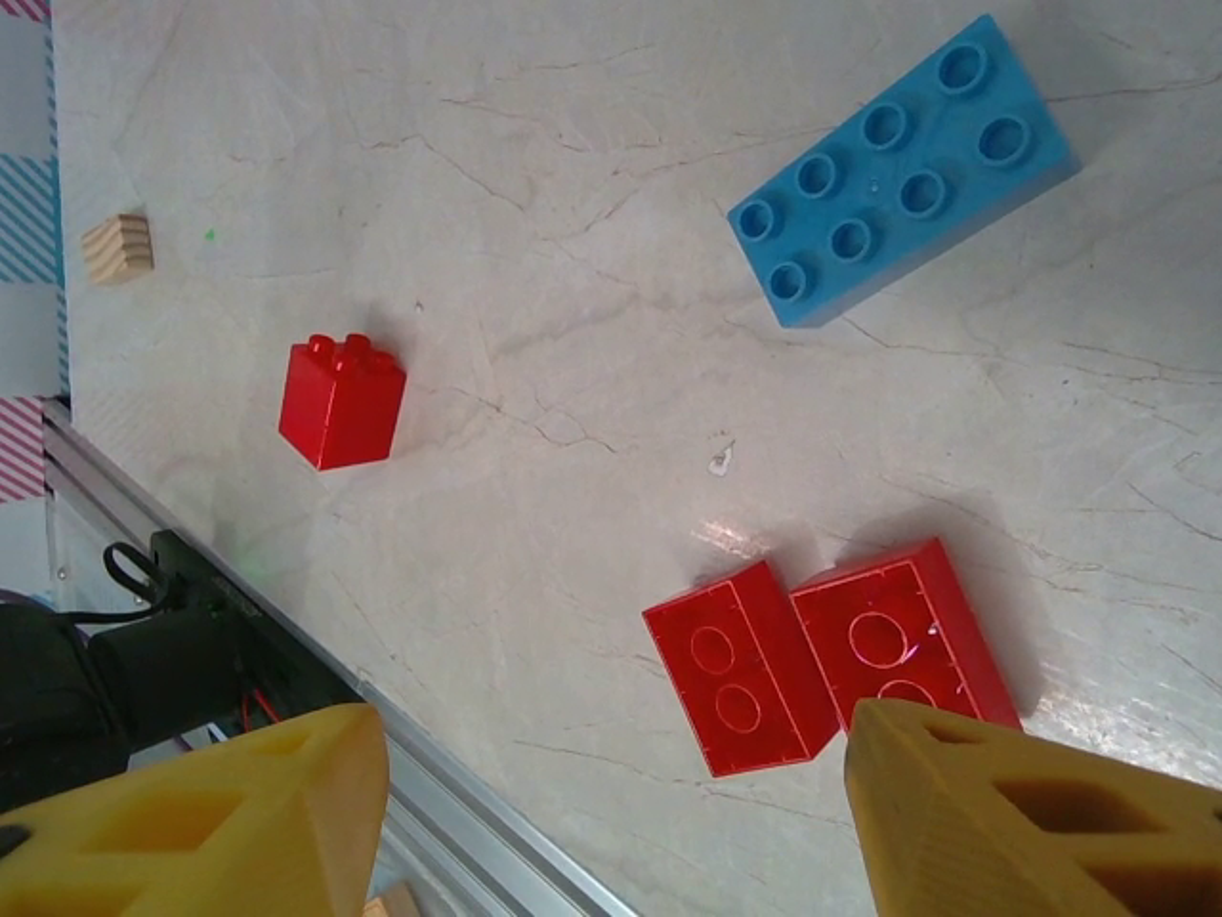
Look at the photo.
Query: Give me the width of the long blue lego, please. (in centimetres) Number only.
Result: 3.4
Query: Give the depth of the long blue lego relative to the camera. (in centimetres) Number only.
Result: 15.1
